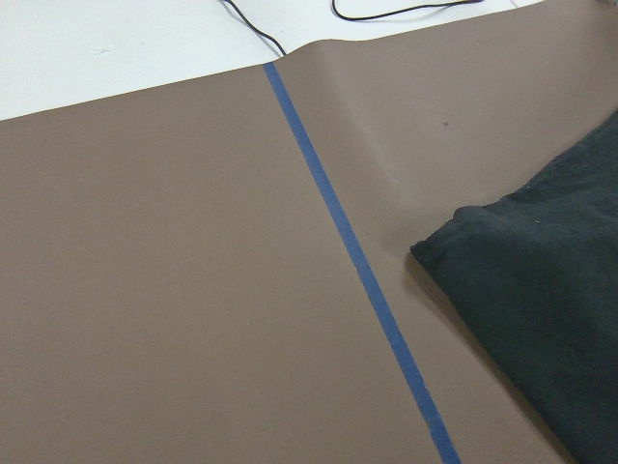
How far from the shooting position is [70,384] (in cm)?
26.7

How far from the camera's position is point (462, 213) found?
0.334m

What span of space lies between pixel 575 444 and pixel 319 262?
18.5 cm

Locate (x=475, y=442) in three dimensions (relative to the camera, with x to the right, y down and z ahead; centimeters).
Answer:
(9.6, 12.0, 26.0)

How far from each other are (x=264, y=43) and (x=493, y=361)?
469mm

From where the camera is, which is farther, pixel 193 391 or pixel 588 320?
pixel 588 320

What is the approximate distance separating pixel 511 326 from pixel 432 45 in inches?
10.81

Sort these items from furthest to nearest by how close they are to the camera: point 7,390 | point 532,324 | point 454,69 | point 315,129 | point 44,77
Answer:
1. point 44,77
2. point 454,69
3. point 315,129
4. point 532,324
5. point 7,390

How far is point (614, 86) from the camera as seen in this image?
1.347 feet

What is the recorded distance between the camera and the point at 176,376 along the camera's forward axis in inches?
10.70

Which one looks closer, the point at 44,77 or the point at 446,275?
the point at 446,275

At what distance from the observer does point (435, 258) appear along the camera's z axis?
0.314 metres

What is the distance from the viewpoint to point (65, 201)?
32.6cm

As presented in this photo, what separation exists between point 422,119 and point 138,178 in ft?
0.770

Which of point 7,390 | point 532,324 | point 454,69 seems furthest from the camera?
point 454,69

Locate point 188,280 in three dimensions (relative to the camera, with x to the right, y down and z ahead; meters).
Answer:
(-0.081, 0.031, 0.302)

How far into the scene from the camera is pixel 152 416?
0.855ft

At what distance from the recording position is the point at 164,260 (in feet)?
1.010

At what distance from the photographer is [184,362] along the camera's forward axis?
276 millimetres

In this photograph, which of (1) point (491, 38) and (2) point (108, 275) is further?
(1) point (491, 38)

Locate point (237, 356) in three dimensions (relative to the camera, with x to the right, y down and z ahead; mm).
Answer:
(-45, 75, 279)

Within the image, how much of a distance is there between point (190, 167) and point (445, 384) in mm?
237

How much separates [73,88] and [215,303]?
374 mm
